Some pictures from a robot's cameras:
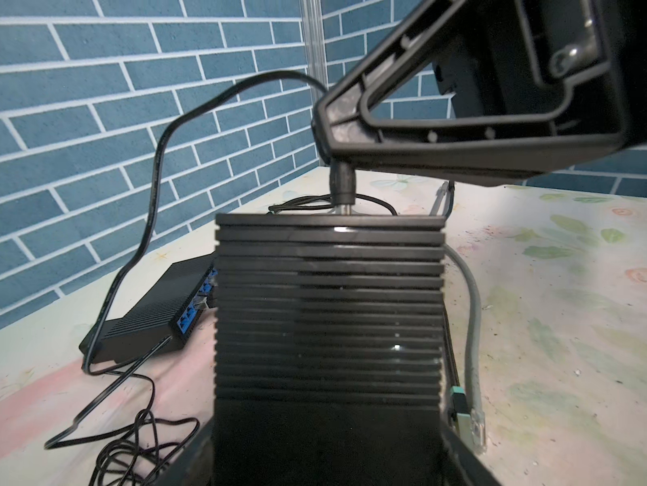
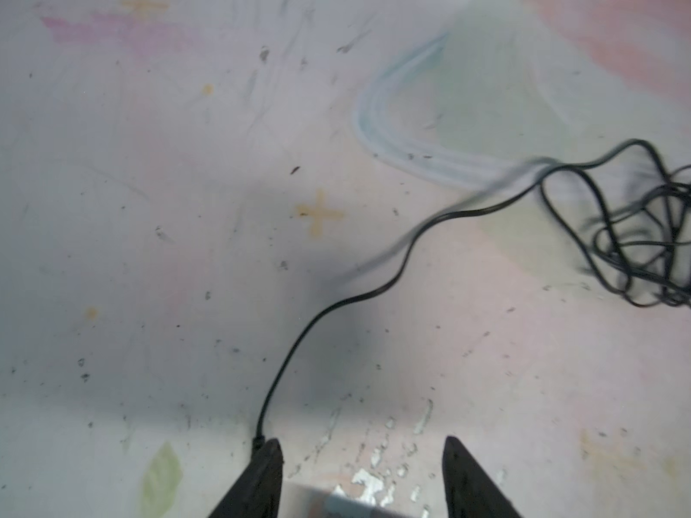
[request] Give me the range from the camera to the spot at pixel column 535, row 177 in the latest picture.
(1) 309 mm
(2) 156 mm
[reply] 2
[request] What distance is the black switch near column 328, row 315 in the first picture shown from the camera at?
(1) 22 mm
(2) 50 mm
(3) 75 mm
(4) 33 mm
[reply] 3
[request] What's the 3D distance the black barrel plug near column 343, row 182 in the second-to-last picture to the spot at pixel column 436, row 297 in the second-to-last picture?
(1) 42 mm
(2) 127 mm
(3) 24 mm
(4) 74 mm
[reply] 1
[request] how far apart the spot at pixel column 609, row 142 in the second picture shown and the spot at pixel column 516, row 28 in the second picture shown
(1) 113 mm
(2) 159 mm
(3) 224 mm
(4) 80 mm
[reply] 4
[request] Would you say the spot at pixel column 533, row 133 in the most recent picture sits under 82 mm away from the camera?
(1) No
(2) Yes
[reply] 1
